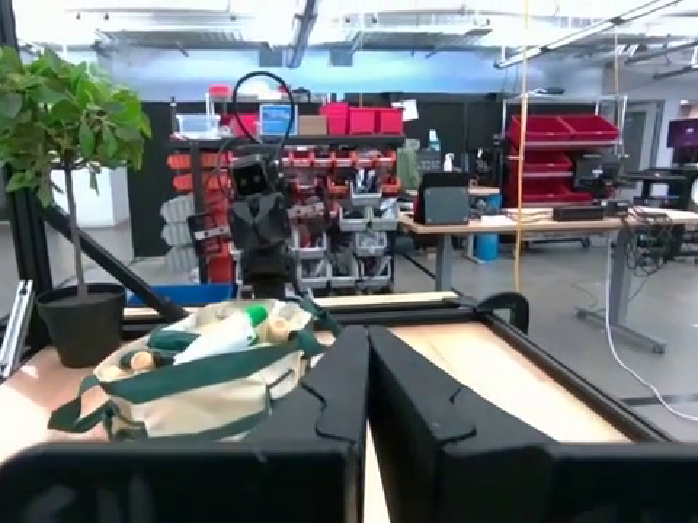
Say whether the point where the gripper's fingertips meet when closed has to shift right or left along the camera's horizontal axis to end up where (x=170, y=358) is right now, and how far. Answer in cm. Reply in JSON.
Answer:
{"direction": "left", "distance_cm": 14.2}

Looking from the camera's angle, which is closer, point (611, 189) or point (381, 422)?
point (381, 422)

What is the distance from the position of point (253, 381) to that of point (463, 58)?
17.758 ft

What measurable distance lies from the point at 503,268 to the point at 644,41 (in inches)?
115.30

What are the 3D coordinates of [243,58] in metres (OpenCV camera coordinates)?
(-1.130, -2.165, 4.947)

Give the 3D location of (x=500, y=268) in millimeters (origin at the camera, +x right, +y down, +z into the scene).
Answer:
(1293, 57, 4119)

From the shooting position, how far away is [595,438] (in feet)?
1.609

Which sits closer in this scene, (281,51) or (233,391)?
(233,391)

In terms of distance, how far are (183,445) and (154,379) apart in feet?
1.031

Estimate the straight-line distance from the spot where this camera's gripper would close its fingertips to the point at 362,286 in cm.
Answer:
229.9

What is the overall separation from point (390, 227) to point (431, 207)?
0.216 m

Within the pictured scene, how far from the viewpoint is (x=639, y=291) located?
3.705 metres

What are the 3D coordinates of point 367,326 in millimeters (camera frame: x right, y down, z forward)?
(29, 110, 799)

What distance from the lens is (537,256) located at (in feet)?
16.008

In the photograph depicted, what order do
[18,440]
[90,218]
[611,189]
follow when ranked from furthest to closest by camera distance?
[90,218] → [611,189] → [18,440]

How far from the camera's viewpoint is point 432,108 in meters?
4.361

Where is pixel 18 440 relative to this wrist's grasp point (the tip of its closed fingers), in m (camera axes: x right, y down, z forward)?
(-0.355, 0.172, 0.361)

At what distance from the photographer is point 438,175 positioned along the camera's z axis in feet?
7.406

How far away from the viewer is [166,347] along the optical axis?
36.9 centimetres

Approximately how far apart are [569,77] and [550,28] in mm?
548

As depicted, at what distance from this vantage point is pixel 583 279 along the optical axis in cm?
403.7

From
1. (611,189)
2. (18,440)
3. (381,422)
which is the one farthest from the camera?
(611,189)

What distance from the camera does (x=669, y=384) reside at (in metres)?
2.306

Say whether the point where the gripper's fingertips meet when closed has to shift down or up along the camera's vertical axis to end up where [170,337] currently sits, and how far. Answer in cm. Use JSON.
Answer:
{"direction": "down", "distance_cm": 4.3}

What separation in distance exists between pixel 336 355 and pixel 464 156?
4601 mm

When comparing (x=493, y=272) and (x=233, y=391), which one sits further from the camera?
(x=493, y=272)

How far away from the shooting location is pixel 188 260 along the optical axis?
2.945 m
